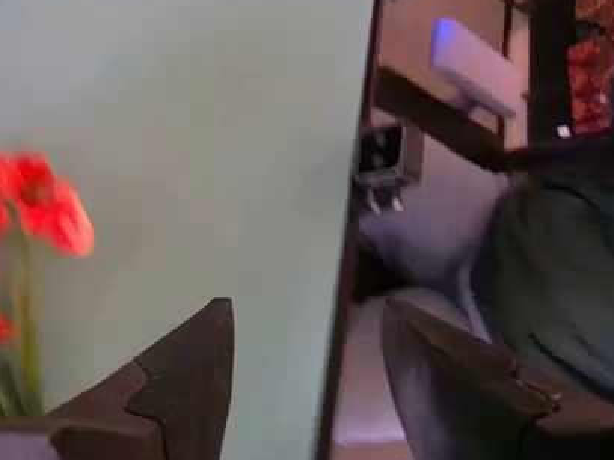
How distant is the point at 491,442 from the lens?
6.7cm

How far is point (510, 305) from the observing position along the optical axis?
63.2cm

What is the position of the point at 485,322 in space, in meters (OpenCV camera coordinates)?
(0.238, 0.124, 0.677)

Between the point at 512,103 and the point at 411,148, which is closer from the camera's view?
the point at 411,148

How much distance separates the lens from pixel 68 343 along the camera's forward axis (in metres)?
0.243

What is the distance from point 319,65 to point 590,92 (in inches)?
82.53

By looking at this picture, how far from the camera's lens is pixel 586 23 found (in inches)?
89.07

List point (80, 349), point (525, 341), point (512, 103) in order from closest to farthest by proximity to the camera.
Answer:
point (80, 349)
point (525, 341)
point (512, 103)

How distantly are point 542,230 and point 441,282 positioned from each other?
0.167m

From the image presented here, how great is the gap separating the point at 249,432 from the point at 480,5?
2564mm

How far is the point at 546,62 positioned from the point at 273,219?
2449mm

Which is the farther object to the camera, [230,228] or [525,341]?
[525,341]

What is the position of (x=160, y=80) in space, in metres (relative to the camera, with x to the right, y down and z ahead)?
(-0.090, -0.092, 0.293)

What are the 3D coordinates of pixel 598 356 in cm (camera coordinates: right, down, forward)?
(30.7, 13.5, 54.0)

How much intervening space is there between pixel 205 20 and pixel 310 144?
114 mm

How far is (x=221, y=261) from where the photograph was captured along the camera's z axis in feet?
1.013

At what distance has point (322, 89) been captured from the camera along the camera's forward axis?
1.266 ft

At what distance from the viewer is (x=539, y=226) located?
0.627 m

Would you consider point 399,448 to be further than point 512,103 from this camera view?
No

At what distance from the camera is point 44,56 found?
9.79 inches

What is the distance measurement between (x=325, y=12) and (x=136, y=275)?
263 mm

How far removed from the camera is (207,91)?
315 mm

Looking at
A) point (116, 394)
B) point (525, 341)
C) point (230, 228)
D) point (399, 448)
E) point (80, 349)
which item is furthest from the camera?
point (399, 448)
